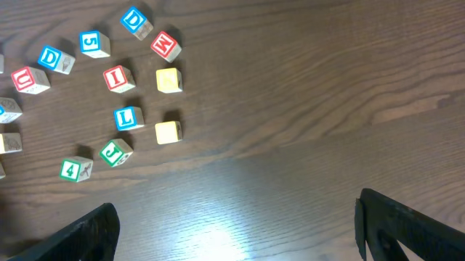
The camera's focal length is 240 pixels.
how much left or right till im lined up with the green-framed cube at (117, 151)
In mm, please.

170 millimetres left

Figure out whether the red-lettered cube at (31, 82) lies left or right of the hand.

Left

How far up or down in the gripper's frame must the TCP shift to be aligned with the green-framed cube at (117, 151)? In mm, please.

105 millimetres down

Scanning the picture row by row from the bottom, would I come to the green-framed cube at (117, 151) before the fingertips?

No

